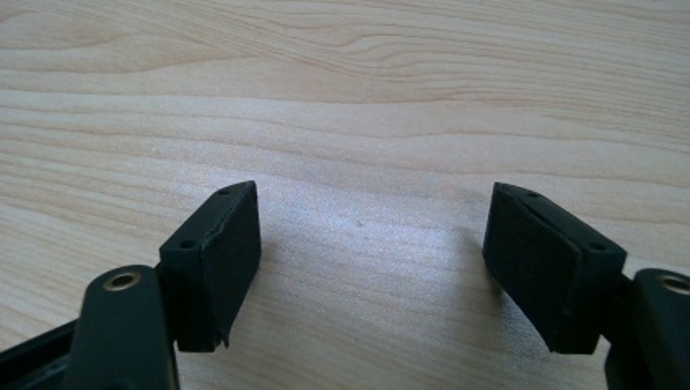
(1) Which is at a greater distance from the camera, the spot at (485, 59) or the spot at (313, 296)? Use a full sentence.
Solution: Of the spot at (485, 59) and the spot at (313, 296), the camera is farther from the spot at (485, 59).
(2) depth check: the spot at (90, 119) vs the spot at (489, 368), which is farther
Use a full sentence.
Solution: Looking at the spot at (90, 119) and the spot at (489, 368), the one further back is the spot at (90, 119).
(3) What's the depth of the spot at (575, 314) in this frame? Use a full sentence.
Solution: From the viewpoint of this photo, the spot at (575, 314) is 2.6 inches away.
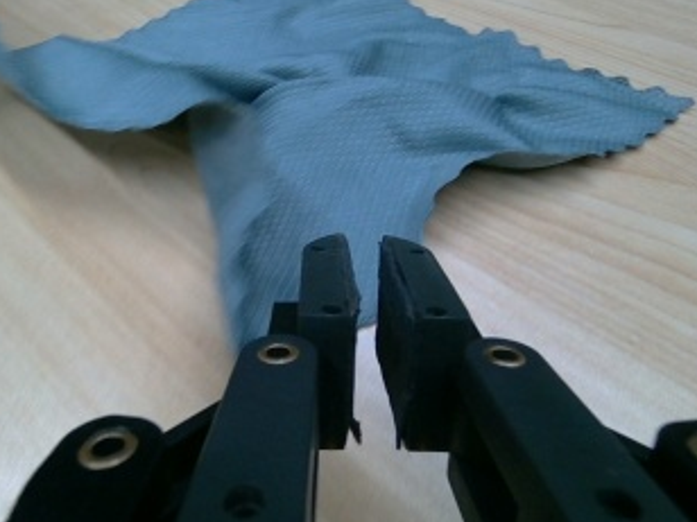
(4) Which is at a greater distance from the camera, the spot at (417, 299) or the spot at (664, 364)? Use a full sentence.
Solution: Of the spot at (417, 299) and the spot at (664, 364), the camera is farther from the spot at (664, 364).
(5) depth check: the spot at (284, 107) vs the spot at (279, 364), which is farther
Use a full sentence.
Solution: Looking at the spot at (284, 107) and the spot at (279, 364), the one further back is the spot at (284, 107).
(6) What's the depth of the spot at (109, 114) in this frame? Use a full sentence.
Solution: From the viewpoint of this photo, the spot at (109, 114) is 7.6 inches away.
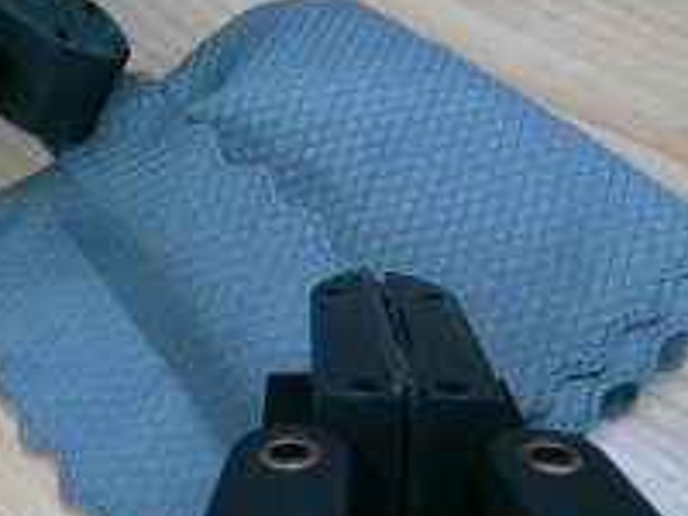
(7) Which is at a greater distance from the camera, the spot at (600, 125) or the spot at (380, 80)? Use a full sentence.
Solution: Of the spot at (600, 125) and the spot at (380, 80), the camera is farther from the spot at (600, 125).
(8) depth check: the spot at (469, 122) vs the spot at (232, 311), which is farther
Use a full sentence.
Solution: Looking at the spot at (469, 122) and the spot at (232, 311), the one further back is the spot at (469, 122).
(9) What's the depth of the spot at (101, 101) in this frame? Use a full sentence.
Solution: From the viewpoint of this photo, the spot at (101, 101) is 5.7 inches away.
